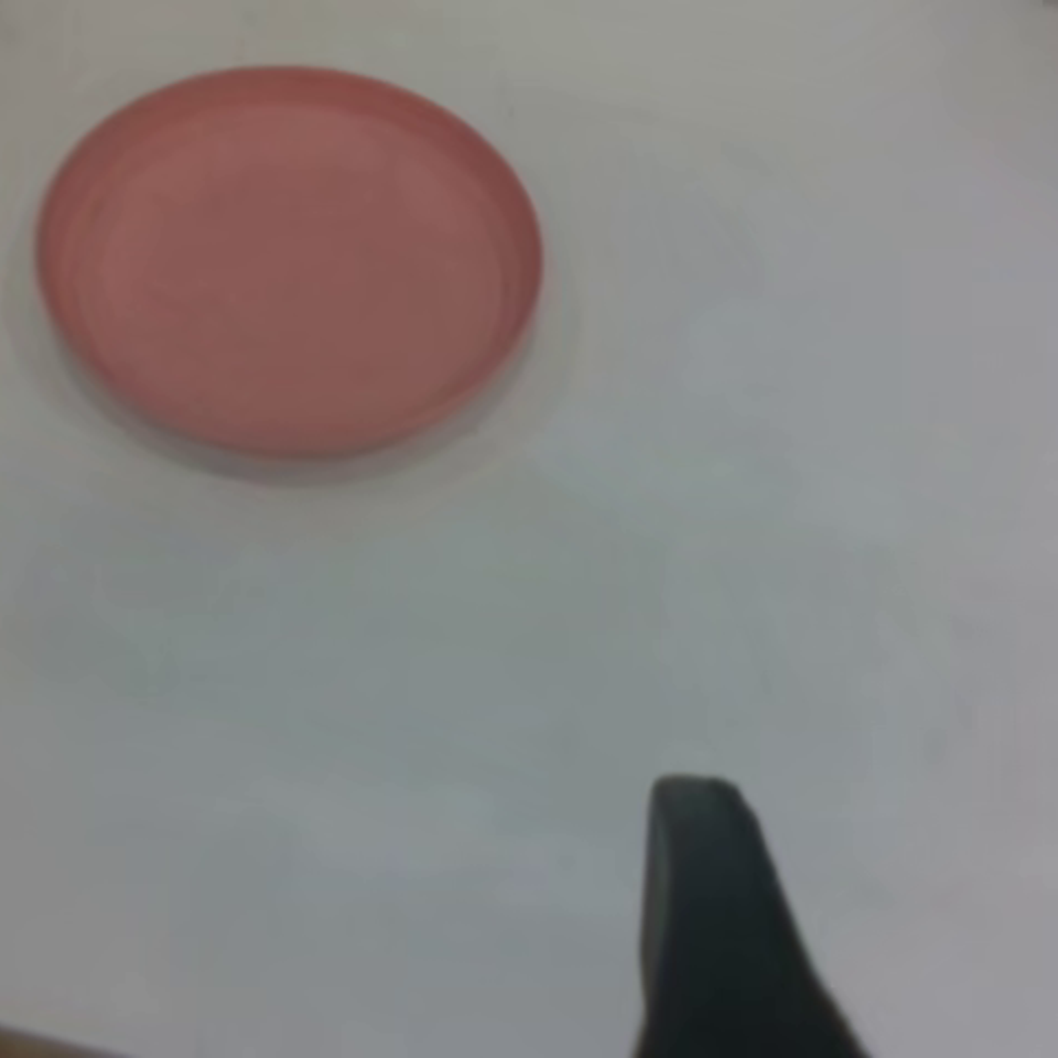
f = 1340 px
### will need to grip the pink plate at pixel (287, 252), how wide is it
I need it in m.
The breadth of the pink plate at pixel (287, 252) is about 0.204 m.

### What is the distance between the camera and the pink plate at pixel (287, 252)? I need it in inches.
From where the picture was taken, the pink plate at pixel (287, 252) is about 22.0 in away.

